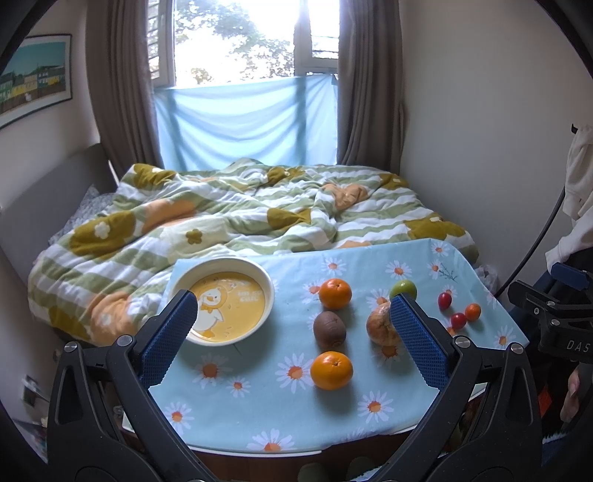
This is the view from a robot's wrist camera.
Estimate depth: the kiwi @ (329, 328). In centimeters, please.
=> 32.1
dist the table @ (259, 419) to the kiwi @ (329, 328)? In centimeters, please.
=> 17.6
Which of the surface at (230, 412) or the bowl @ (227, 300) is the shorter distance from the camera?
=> surface at (230, 412)
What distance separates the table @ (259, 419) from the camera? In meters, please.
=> 0.228
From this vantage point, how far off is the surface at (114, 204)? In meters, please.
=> 0.869
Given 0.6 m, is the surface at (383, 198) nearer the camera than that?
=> no
